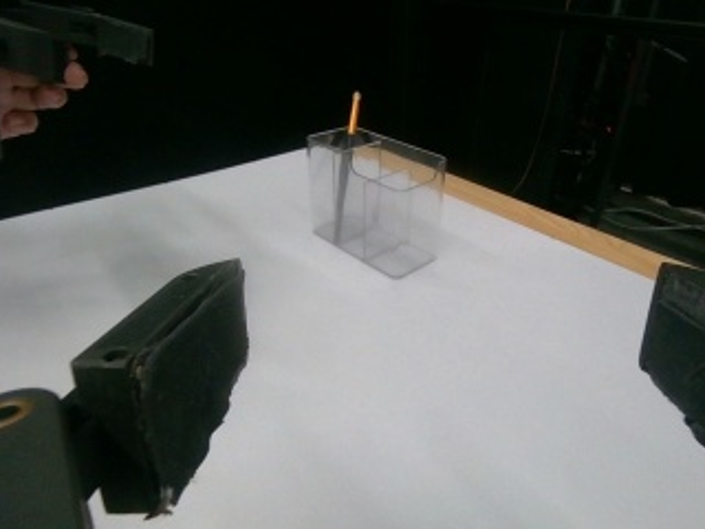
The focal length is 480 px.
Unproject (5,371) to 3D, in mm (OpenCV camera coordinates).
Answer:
(-234, 73, 346)

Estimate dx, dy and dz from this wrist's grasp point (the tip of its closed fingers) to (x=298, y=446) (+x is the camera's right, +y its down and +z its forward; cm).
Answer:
(-5.0, 10.0, 17.4)

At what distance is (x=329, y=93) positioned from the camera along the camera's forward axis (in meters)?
1.352

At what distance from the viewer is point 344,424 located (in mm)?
298

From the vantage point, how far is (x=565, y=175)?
1754mm

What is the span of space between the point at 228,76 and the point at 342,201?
2.739 feet

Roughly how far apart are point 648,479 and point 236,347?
273mm

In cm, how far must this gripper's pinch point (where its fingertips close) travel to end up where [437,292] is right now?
31.0

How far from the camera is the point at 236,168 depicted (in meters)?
0.660

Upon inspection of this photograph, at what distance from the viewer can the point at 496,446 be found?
0.279 meters

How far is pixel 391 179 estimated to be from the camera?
445 mm

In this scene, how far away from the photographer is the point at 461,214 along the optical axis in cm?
54.2

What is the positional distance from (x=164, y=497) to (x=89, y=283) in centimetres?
41.6

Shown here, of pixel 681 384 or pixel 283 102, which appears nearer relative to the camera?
pixel 681 384

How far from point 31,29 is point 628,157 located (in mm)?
2291

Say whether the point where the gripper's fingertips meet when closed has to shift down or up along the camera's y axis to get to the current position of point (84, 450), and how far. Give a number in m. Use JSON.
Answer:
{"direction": "down", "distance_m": 0.018}

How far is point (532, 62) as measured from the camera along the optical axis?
1.344m

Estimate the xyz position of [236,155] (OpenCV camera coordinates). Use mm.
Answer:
(-287, -274, 1233)

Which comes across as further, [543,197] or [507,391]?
[543,197]

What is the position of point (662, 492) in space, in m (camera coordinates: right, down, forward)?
(0.171, 0.126, 0.249)

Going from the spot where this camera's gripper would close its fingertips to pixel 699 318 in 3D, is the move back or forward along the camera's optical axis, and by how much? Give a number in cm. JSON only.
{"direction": "back", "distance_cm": 4.0}

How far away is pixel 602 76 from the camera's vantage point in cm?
189.4

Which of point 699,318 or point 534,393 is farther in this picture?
point 534,393

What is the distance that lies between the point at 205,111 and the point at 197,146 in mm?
84

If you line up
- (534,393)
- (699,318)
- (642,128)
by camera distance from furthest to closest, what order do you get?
(642,128) > (534,393) > (699,318)

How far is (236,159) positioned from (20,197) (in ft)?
1.483

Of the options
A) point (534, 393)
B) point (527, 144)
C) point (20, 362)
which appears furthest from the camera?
point (527, 144)
